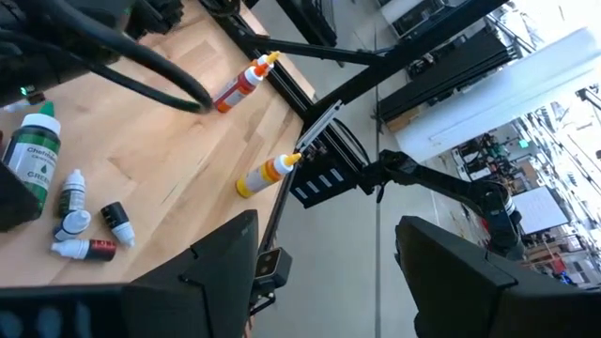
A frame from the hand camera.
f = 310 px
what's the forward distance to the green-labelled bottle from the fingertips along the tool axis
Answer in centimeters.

15.3

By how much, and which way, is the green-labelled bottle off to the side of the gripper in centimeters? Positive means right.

-23.8

